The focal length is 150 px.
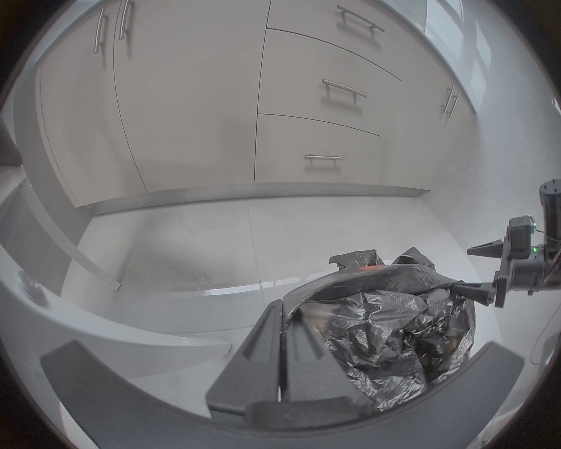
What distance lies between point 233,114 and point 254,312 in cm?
50.1

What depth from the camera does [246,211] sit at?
22.26 inches

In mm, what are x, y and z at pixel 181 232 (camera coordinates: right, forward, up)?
(-337, 459, -27)

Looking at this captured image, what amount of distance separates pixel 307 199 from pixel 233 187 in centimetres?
31.9

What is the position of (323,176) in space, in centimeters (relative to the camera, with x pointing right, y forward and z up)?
(16.4, 54.6, 18.3)

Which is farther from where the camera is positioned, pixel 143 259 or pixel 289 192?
pixel 289 192

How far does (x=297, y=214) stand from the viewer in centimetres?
59.2

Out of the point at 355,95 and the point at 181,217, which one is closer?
the point at 355,95

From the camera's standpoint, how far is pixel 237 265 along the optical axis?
1.360ft

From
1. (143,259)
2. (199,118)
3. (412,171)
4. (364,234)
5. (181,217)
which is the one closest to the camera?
(199,118)

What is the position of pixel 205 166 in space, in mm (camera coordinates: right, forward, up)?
(-224, 413, 176)

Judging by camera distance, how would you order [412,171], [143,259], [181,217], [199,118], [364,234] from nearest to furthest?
[199,118] < [143,259] < [181,217] < [364,234] < [412,171]

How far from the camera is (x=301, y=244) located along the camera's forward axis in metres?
0.496

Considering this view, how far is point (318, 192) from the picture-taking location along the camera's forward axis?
68.2 cm

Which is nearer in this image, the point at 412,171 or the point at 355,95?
the point at 355,95

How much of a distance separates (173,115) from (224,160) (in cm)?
19.1

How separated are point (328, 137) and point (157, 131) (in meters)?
0.502

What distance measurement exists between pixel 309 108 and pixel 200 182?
398 mm

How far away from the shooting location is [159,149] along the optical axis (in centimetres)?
32.8

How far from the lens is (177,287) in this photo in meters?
0.340

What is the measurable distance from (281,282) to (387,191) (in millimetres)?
833

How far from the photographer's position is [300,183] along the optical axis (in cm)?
62.0

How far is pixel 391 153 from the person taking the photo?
20.30 inches
